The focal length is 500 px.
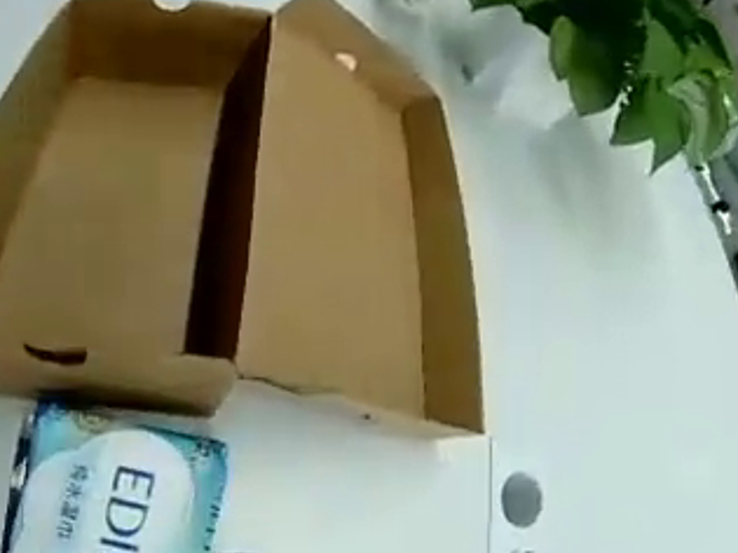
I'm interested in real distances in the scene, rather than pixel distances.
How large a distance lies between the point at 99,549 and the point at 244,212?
0.178m

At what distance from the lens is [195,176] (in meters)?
0.340

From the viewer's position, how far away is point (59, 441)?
174 millimetres

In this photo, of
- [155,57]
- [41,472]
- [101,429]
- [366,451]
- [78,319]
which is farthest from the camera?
[155,57]

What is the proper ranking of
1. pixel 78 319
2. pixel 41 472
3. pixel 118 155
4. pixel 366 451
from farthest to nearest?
pixel 118 155, pixel 366 451, pixel 78 319, pixel 41 472

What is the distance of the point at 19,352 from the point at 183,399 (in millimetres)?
83

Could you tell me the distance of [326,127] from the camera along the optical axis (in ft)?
1.063

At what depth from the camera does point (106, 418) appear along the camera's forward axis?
7.65 inches

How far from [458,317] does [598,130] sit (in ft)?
1.782

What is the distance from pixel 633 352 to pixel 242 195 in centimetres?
41.7

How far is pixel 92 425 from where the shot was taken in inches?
7.36

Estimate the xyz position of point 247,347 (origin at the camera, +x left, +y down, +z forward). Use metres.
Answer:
(0.051, 0.030, 0.201)

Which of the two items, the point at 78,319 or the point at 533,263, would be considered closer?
the point at 78,319

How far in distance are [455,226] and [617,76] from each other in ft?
0.852

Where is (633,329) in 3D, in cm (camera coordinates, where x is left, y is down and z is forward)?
(-29.1, 3.6, 48.6)

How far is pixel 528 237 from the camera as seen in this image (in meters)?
0.464

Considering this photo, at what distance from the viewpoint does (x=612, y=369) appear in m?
0.439

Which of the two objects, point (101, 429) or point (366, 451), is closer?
point (101, 429)

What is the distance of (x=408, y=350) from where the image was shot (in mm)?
318

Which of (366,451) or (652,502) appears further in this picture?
(652,502)

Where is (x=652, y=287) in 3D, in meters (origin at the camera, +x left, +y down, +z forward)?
(-0.354, -0.013, 0.548)

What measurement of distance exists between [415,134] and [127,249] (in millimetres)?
258

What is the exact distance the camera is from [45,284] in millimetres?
258
